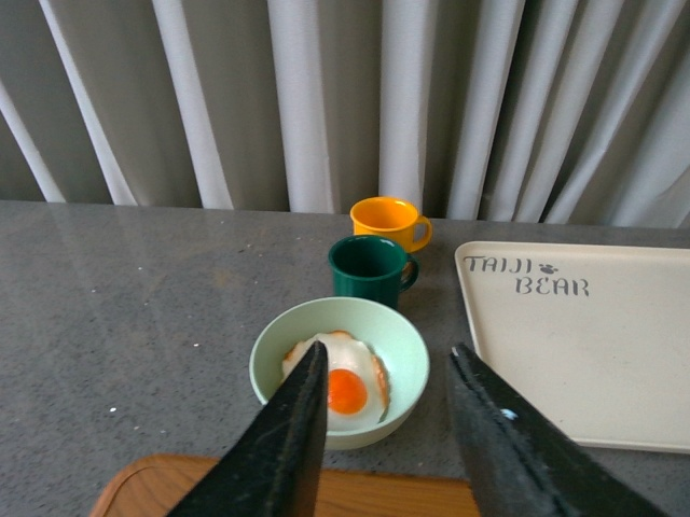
The depth of the spot at [22, 266] is 51.6 cm.
The distance of the spot at [68, 236] from the spot at [59, 252] is about 4.2 cm.
In this image, the depth of the spot at [575, 317] is roughly 44.0 cm.
The 3D distance between the spot at [621, 315] and the spot at [22, 266] comes to 68.4 cm.
The scene depth at the spot at [561, 77] is 47.8 cm.
The spot at [621, 315] is at a depth of 44.3 cm.
The estimated depth of the spot at [68, 236] from the camera is 57.4 cm.
